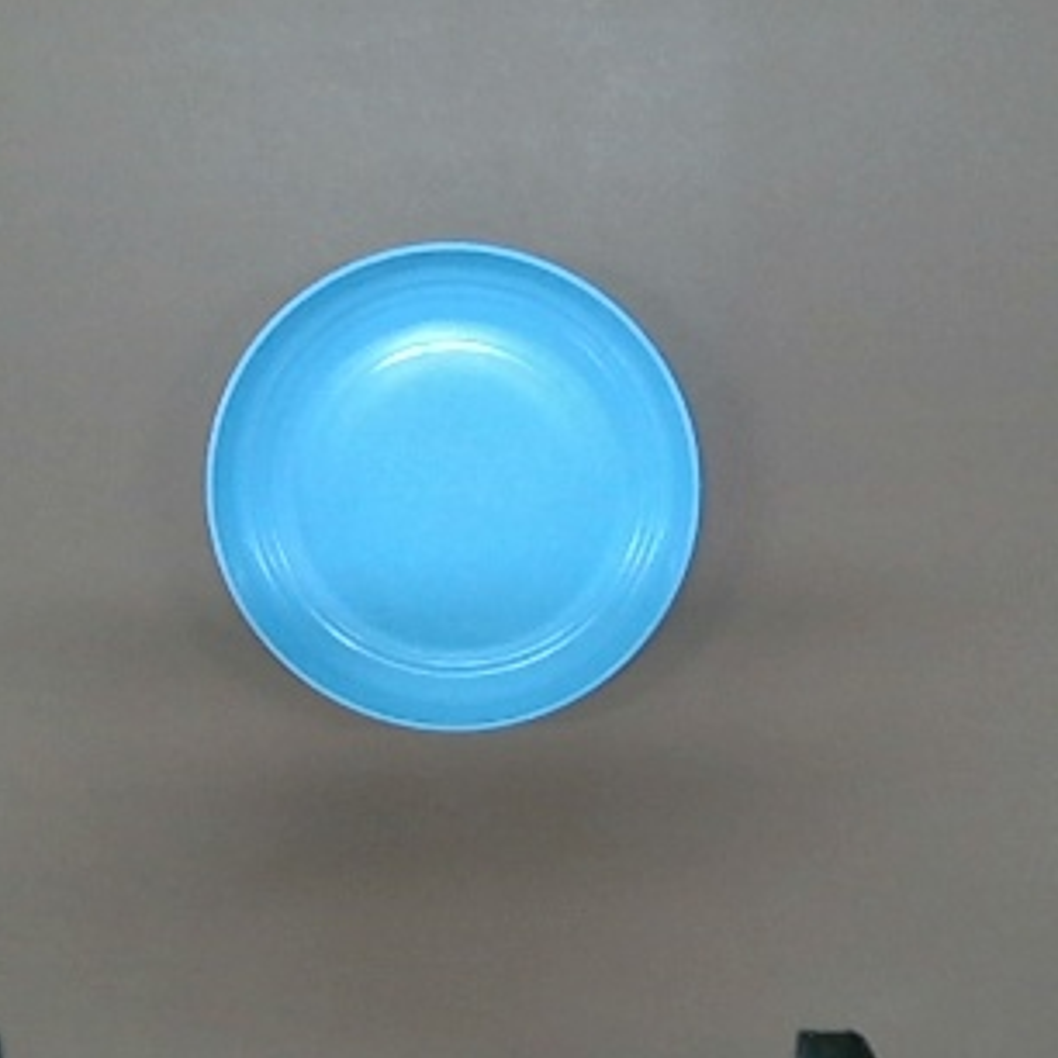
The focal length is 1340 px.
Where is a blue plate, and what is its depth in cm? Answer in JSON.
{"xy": [451, 451], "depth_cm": 54.9}
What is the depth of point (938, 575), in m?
0.57
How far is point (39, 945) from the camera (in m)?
0.60
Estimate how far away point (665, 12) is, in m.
0.53
